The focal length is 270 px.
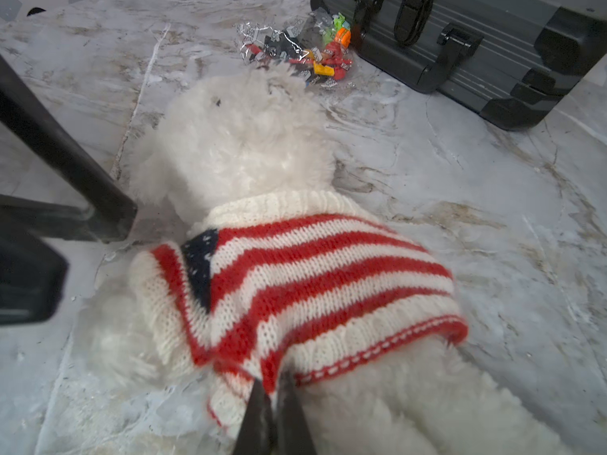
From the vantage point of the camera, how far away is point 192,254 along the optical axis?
4.10 inches

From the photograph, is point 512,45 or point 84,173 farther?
point 512,45

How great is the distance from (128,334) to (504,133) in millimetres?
388

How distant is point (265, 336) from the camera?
0.282 ft

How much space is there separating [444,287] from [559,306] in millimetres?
157

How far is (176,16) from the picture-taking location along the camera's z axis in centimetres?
39.1

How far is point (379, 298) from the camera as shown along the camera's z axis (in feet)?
0.36

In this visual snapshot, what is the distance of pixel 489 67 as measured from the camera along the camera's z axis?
0.30 metres

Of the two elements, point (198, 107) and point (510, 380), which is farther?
point (510, 380)

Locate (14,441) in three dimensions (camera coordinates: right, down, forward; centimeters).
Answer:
(-16.4, 11.4, 13.5)

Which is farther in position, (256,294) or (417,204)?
(417,204)

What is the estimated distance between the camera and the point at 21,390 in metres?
0.15

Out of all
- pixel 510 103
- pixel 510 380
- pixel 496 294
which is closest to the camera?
pixel 510 380

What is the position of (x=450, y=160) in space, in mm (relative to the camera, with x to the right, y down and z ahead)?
(146, -64, 292)

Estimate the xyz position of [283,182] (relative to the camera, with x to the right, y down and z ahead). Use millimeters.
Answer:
(-11, -21, 138)

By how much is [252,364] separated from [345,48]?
0.35m

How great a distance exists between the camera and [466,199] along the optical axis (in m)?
0.27

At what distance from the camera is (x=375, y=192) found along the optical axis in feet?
0.85

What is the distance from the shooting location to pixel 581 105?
0.37 meters

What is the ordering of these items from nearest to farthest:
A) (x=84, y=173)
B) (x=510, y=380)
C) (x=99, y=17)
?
1. (x=84, y=173)
2. (x=510, y=380)
3. (x=99, y=17)

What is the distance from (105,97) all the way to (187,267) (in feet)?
0.99

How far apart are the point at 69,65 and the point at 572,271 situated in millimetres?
556

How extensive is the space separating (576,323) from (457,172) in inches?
5.54
